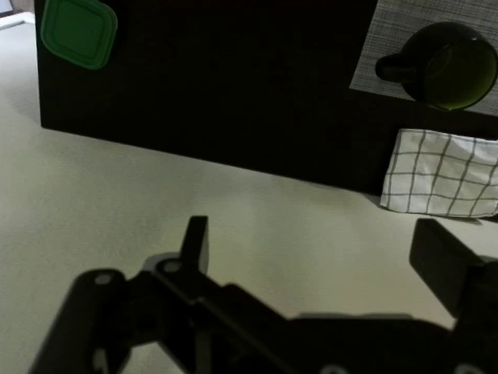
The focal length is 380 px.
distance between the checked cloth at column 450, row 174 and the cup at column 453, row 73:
20 cm
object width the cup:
12 cm
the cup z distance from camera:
48 cm
